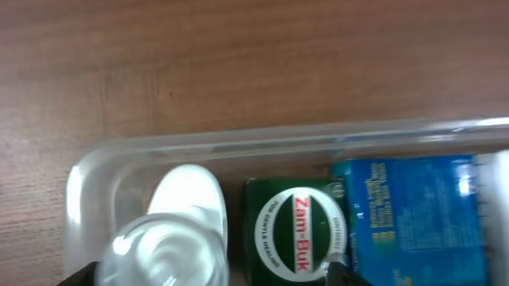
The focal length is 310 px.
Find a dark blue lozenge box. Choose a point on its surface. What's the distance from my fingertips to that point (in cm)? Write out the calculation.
Where the fingertips would meet: pixel (216, 277), depth: about 9.5 cm
Dark blue lozenge box: pixel (418, 257), depth: about 18.1 cm
Ahead = object depth - fingertip depth = 18.1 - 9.5 = 8.6 cm
Right of the fingertips: about 11.7 cm
Down from the fingertips: about 1.9 cm
Distance = sqrt(ahead^2 + right^2 + down^2) = sqrt(8.6^2 + 11.7^2 + 1.9^2) = 14.6 cm
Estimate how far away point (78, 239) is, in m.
0.208
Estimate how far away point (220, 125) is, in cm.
21.8
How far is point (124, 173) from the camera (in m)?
0.213
